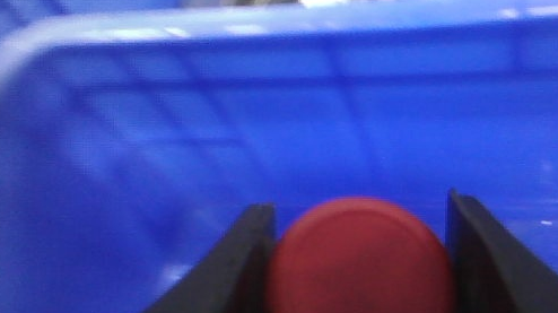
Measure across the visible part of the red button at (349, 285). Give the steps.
Actual span ≈ 3.2 cm
Edge pixels: (268, 285), (454, 285)
Span in pixels = 454 - 268 = 186 px
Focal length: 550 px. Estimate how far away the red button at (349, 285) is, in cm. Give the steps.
Depth = focal length · actual span / span in pixels = 550 · 3.2 / 186 = 9.5 cm
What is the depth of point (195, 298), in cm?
7.9
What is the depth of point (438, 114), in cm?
24.6
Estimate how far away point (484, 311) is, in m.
0.088
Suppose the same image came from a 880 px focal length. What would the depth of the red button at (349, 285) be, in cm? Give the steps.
Depth = focal length · actual span / span in pixels = 880 · 3.2 / 186 = 15.1 cm
